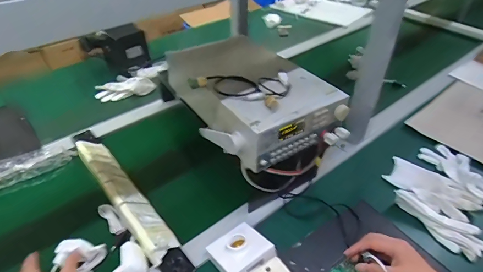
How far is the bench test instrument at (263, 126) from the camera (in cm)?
66.0
